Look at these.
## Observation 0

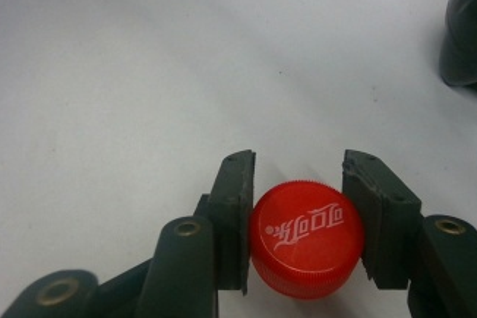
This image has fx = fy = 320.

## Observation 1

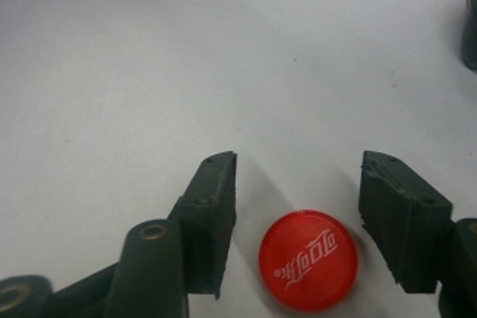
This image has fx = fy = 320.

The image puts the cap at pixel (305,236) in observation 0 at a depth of 0.079 m.
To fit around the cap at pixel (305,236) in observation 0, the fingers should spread 0.028 m.
